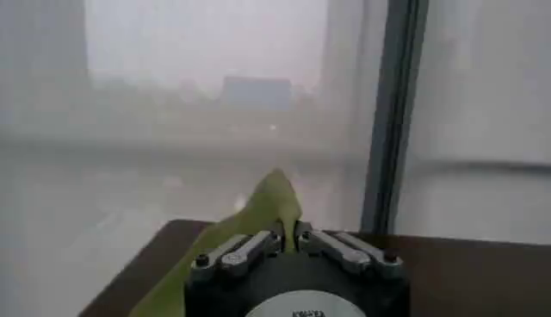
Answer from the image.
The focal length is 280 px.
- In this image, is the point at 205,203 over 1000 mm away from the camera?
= nope
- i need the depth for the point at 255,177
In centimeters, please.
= 65.1
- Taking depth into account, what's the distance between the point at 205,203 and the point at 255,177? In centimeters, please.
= 13.7
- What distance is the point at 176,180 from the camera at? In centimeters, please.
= 66.0
